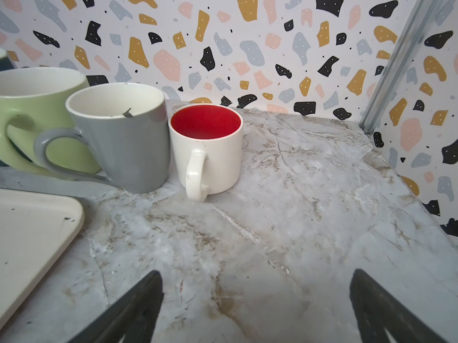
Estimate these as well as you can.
- How far ahead along the tool axis is the light green mug from the TCP, in inches?
- About 7.0 inches
- The light green mug relative to the end effector axis, up/down, as seen from the wrist camera, in inches?
- 2.7 inches up
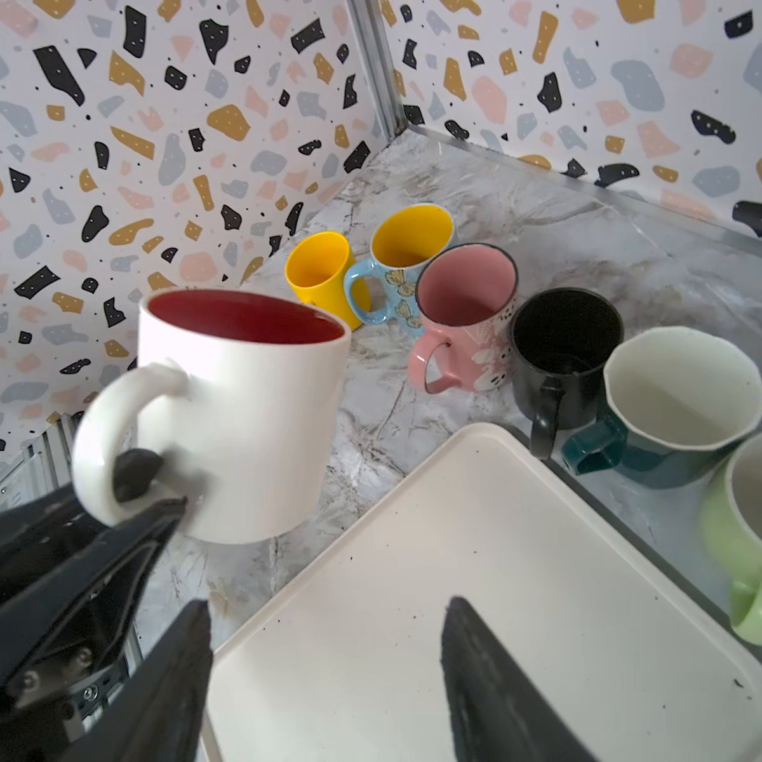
- How far ahead along the tool axis is the pink mug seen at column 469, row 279 from the TCP, in inches?
- About 13.6 inches
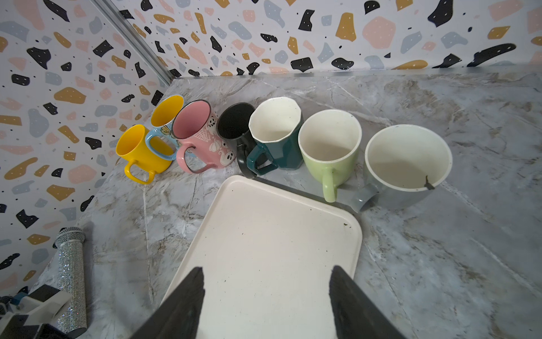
- How far ahead along the tool axis is the light green mug seen at column 330, row 132 from the TCP, in inches?
- About 8.8 inches
